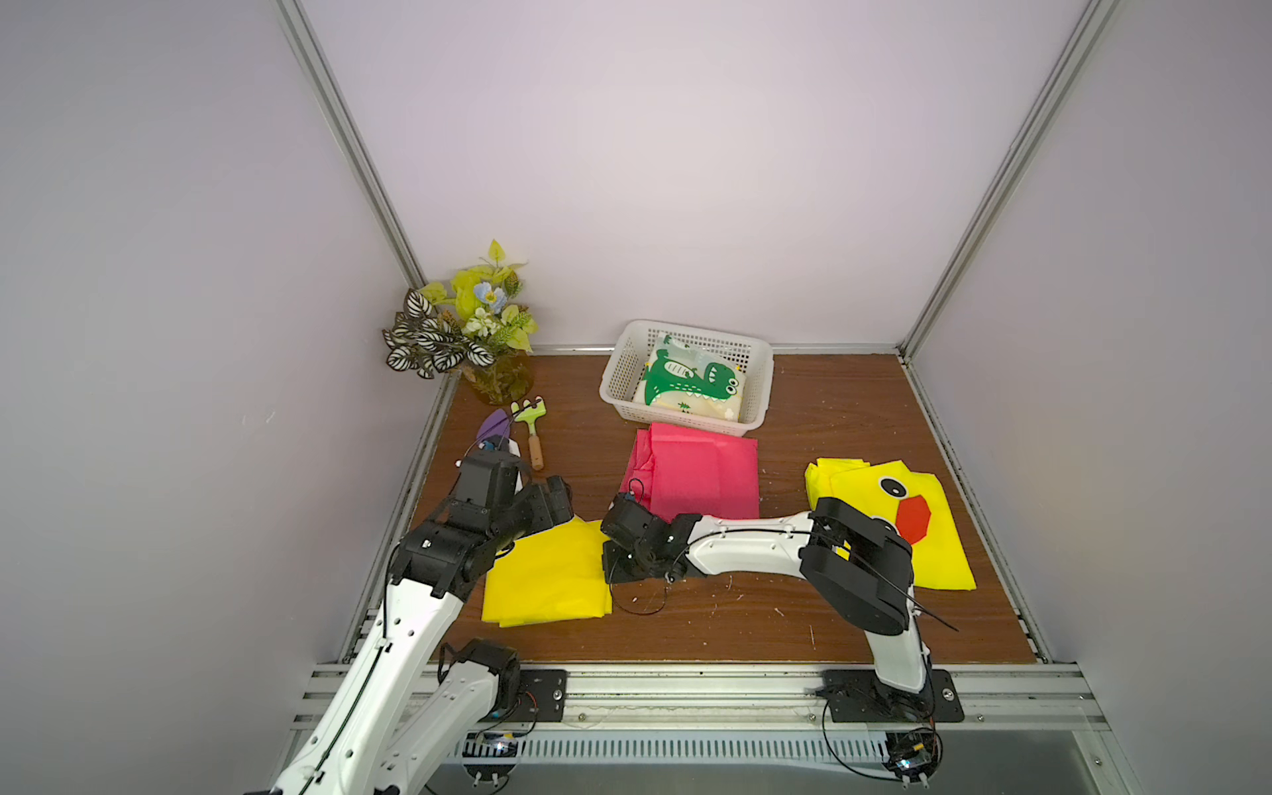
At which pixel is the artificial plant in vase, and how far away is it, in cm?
(477, 323), 96.7 cm
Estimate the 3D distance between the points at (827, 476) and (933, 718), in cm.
41.4
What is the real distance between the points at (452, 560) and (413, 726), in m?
0.216
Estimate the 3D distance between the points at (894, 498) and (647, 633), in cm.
54.7
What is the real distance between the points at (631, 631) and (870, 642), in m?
0.396
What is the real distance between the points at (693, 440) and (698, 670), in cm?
42.1
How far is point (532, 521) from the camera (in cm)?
66.2
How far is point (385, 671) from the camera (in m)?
0.428
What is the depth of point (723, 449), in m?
0.999
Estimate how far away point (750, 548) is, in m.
0.558
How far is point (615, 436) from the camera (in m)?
1.068
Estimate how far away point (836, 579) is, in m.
0.474
